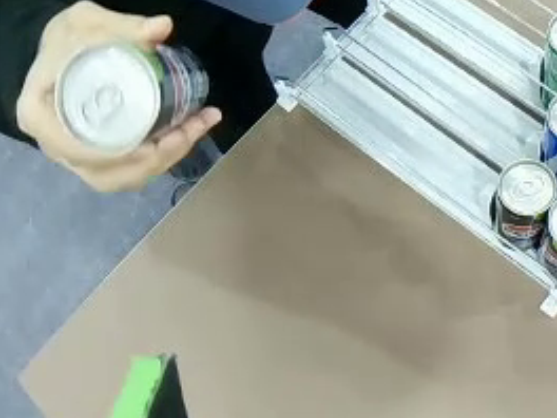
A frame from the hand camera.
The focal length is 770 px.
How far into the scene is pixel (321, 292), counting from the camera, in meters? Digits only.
0.764
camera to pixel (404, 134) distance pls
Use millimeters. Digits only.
791
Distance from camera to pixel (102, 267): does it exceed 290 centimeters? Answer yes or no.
No.
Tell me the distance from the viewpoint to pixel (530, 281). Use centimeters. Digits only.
71.4
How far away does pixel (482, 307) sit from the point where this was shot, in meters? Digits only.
0.719
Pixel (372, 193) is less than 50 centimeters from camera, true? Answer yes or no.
No.
